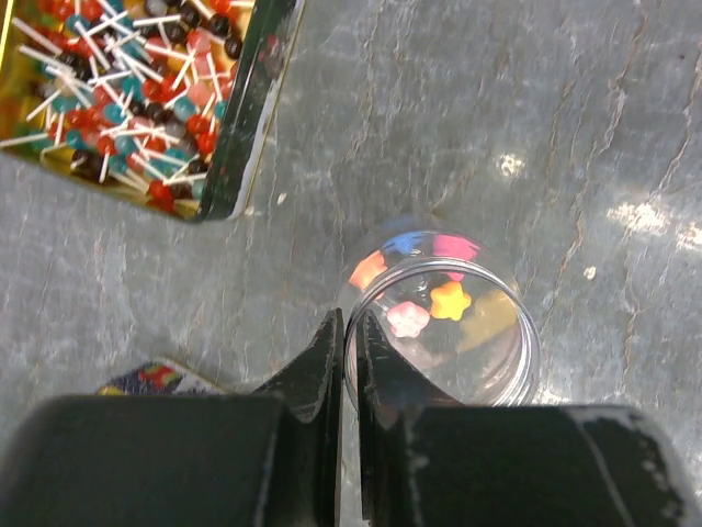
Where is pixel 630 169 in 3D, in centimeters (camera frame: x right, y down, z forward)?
(16.2, -5.7, 25.3)

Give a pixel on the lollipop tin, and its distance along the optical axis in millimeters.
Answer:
(252,121), 268 millimeters

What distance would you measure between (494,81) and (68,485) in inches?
11.17

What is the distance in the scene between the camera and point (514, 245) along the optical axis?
26.9 cm

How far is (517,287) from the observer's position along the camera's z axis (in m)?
0.267

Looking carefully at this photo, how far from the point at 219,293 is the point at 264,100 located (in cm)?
13.7

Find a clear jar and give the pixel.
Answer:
(494, 331)

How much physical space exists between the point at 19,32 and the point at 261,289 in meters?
0.228

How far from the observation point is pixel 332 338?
0.111m

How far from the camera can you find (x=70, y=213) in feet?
1.071

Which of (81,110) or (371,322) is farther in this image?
(81,110)

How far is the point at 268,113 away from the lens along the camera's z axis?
28.3 centimetres

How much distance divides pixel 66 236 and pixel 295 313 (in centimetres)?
19.2

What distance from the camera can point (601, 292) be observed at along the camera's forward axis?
26.3 cm

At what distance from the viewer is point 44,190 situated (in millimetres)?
329

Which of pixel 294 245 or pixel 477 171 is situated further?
pixel 294 245

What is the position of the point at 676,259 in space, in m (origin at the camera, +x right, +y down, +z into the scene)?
(0.190, -0.003, 0.253)

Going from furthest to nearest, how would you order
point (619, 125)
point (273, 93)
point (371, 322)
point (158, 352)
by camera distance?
1. point (158, 352)
2. point (273, 93)
3. point (619, 125)
4. point (371, 322)

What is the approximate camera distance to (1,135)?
281mm
